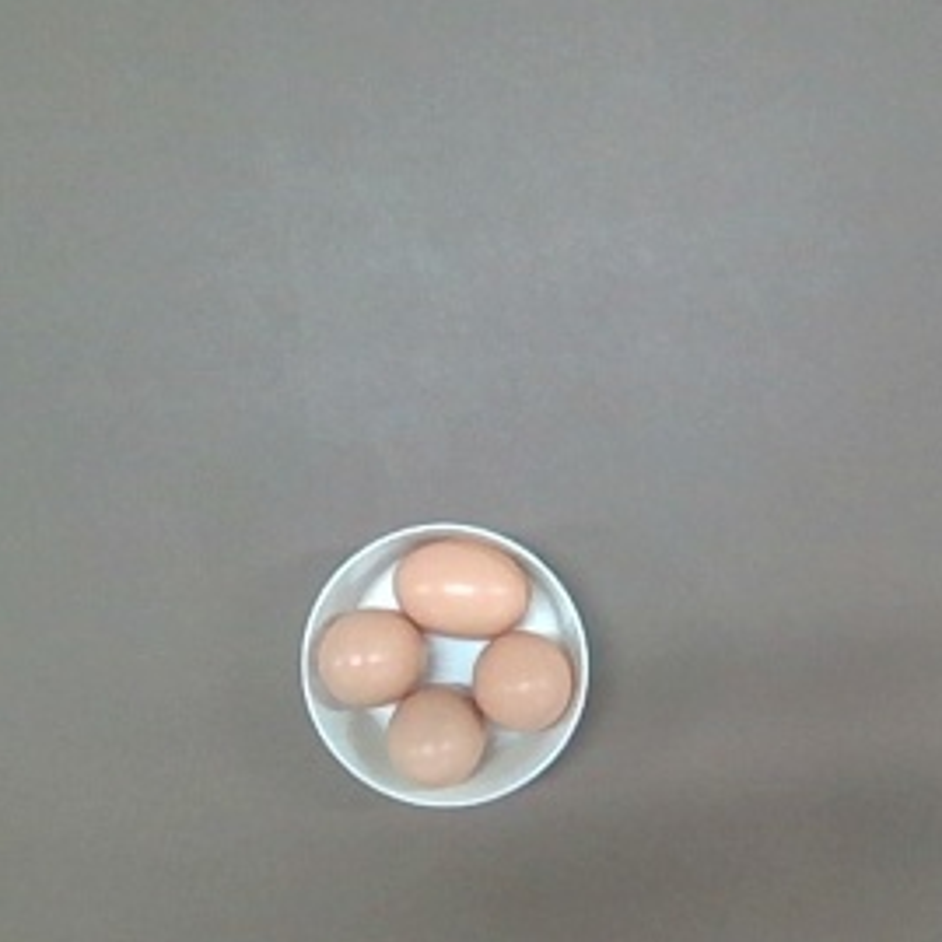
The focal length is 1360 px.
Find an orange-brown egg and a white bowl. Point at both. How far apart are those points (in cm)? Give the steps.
Orange-brown egg: pixel (439, 737), depth ≈ 56.2 cm
White bowl: pixel (358, 586), depth ≈ 58.7 cm
Difference in the image plane ≈ 7.3 cm
Depth difference = 58.7 − 56.2 = 2.5 cm
Straight-line distance = √(difference in the image plane² + depth difference²) = √(7.3² + 2.5²) = 7.7 cm
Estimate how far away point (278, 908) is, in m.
0.621
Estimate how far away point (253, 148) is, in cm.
58.9
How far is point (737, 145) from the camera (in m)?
0.590
